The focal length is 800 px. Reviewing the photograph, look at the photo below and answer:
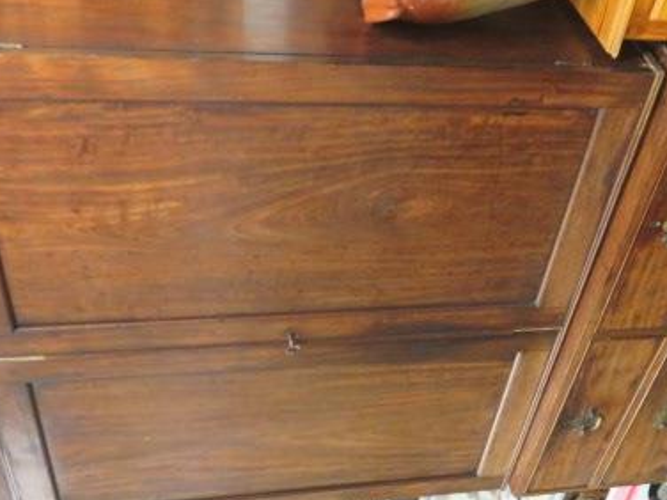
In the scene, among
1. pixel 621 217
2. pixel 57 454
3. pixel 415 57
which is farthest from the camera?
pixel 57 454

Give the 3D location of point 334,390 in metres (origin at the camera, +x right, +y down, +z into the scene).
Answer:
(0.00, 0.16, 0.92)

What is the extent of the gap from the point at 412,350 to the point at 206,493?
13.2 inches

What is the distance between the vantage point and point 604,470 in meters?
1.07

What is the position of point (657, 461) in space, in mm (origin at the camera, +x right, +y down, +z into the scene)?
(456, 300, 1084)

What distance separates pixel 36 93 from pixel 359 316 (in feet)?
1.20

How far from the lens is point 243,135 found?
0.67 meters

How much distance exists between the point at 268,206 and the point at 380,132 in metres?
0.12

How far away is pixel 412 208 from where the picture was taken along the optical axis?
74cm

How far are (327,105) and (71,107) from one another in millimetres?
193

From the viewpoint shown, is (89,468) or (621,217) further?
(89,468)

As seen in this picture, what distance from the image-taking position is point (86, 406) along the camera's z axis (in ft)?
2.86

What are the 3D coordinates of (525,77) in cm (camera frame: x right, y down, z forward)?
(16, -14, 65)

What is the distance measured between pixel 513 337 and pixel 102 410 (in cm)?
45

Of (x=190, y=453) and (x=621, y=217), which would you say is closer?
(x=621, y=217)

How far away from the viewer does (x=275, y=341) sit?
833 millimetres

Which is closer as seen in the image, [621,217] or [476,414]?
[621,217]

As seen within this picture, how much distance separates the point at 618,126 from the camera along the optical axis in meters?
0.69

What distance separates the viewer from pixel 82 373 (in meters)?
0.83

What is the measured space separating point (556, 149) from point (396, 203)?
15cm

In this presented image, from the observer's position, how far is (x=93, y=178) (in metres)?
0.68

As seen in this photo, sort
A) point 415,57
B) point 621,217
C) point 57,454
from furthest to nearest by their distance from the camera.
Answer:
point 57,454 > point 621,217 > point 415,57

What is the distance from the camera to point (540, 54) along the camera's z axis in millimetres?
667
